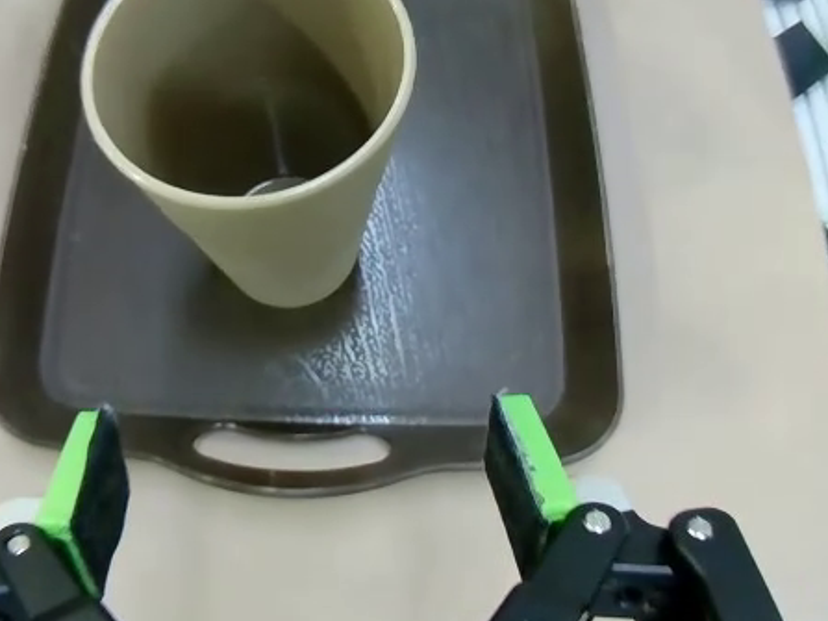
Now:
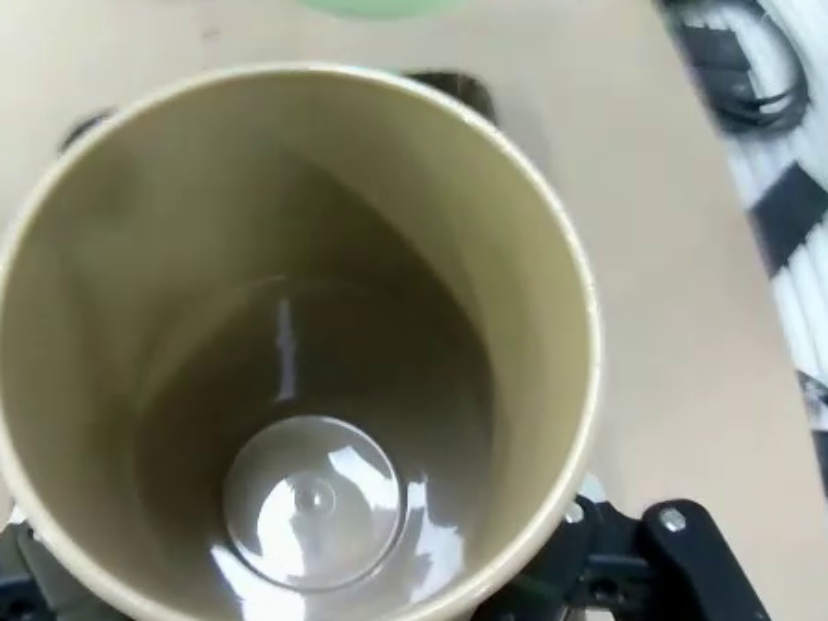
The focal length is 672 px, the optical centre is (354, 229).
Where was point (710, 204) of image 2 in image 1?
[735, 3]
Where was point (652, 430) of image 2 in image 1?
[675, 179]
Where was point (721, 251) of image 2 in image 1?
[743, 42]
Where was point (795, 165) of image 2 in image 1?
[802, 27]
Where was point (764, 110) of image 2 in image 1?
out of view
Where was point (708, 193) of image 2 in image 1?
out of view
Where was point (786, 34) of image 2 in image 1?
out of view
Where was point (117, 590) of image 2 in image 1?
on the gripper
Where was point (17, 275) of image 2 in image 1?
on the gripper
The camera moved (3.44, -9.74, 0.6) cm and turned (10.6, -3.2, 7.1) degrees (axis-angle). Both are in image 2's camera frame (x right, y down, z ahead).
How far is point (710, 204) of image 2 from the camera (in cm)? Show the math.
Same point in image 1: (735, 3)
Lens distortion: too large to triangulate
Depth ≈ 39.5 cm
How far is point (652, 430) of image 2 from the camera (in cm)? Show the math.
Same point in image 1: (675, 179)
Lens distortion: too large to triangulate
Depth ≈ 33.0 cm
